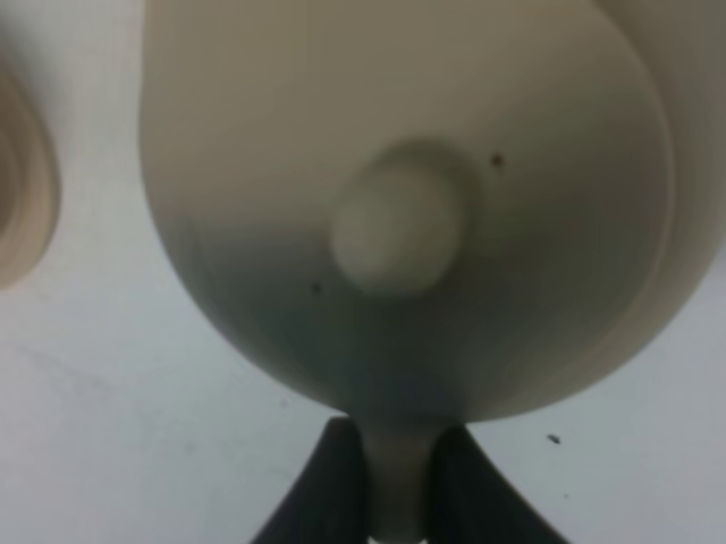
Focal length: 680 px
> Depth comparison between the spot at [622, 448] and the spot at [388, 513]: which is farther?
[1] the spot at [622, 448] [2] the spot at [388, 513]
[1]
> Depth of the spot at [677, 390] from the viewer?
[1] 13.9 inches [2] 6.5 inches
[2]
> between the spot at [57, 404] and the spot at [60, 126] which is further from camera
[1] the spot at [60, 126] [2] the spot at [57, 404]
[2]
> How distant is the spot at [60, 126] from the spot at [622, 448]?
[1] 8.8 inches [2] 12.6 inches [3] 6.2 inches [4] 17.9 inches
[3]
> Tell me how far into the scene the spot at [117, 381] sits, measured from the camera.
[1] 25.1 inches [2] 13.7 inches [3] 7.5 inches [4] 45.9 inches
[3]
